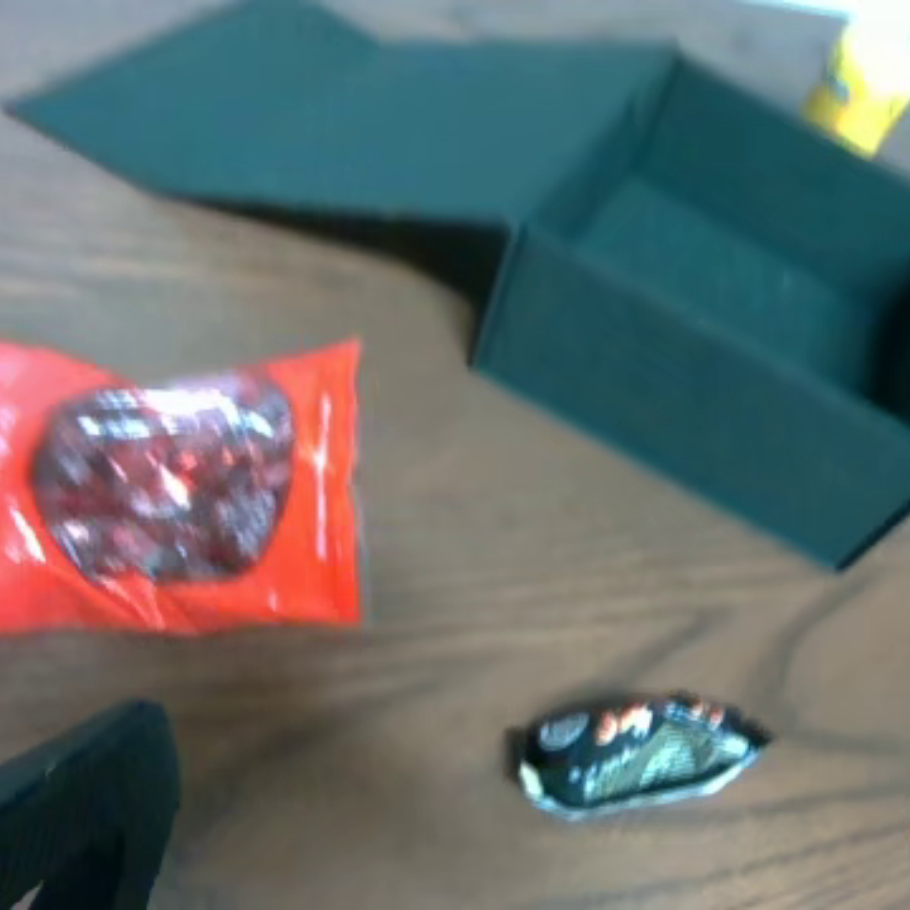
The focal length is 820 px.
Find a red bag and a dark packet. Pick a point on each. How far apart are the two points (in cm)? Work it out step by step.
Red bag: pixel (21, 496), depth ≈ 22.9 cm
Dark packet: pixel (633, 754), depth ≈ 25.1 cm
Gap across the image ≈ 19.2 cm
Depth gap = 25.1 - 22.9 = 2.2 cm
Straight-line distance = sqrt(gap across the image^2 + depth gap^2) = sqrt(19.2^2 + 2.2^2) = 19.3 cm
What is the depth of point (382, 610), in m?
0.280
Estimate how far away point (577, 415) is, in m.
0.351
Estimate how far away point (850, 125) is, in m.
0.511
